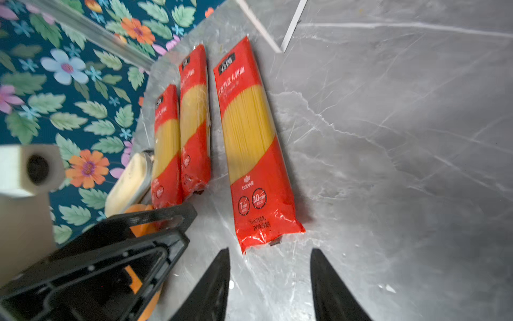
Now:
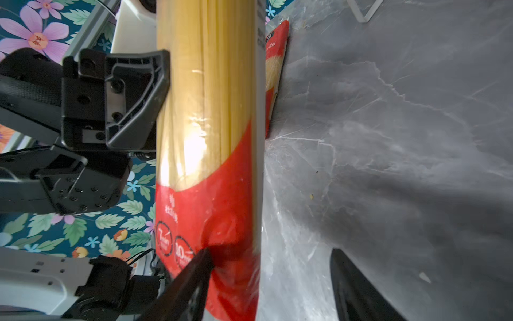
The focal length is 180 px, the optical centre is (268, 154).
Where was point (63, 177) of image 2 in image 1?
moved
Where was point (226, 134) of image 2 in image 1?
moved
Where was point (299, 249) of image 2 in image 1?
[279, 295]
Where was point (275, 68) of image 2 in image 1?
[202, 98]
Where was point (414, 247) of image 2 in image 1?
[376, 264]
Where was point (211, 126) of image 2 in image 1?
moved
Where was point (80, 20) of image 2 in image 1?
out of view
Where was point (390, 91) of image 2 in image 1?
[321, 121]
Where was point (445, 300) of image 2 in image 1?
[409, 304]
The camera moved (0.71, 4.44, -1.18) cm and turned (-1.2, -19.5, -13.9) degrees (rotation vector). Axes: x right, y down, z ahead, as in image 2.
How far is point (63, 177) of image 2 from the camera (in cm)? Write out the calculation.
In image 1: it moved, so can't triangulate
Depth by eye ≈ 19.4 cm
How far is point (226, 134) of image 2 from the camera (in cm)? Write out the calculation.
In image 1: it moved, so can't triangulate
Depth by eye ≈ 8.7 cm
